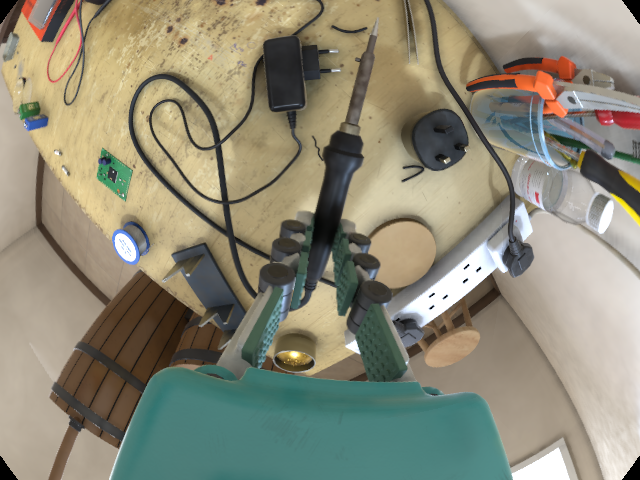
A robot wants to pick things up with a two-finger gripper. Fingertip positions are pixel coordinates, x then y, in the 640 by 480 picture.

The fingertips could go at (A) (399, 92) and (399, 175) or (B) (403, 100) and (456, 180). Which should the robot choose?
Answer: B

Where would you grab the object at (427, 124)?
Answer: [[431, 180], [440, 96]]

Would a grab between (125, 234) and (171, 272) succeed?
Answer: No

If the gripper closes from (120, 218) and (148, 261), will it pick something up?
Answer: Yes

